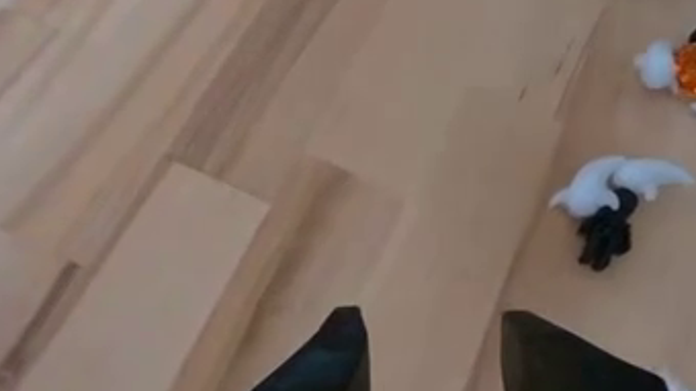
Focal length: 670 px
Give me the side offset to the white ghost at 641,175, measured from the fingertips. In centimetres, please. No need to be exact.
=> right 9
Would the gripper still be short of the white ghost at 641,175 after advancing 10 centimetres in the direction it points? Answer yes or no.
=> yes
